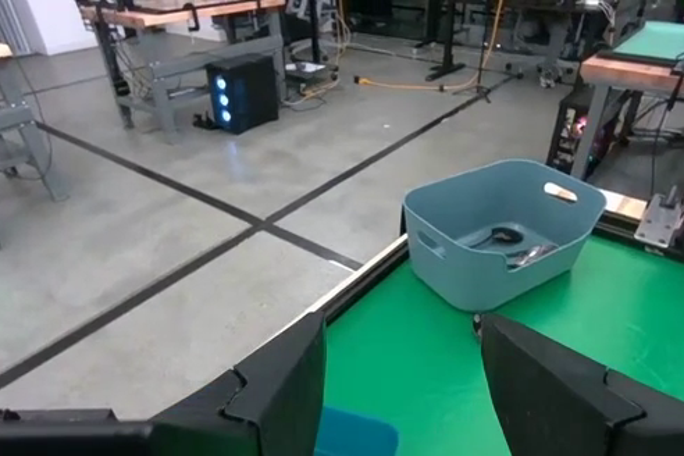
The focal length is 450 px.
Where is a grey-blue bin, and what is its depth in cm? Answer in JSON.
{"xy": [492, 196], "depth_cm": 74.8}
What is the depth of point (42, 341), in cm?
168.3
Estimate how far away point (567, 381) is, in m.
0.07
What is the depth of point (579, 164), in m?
2.02
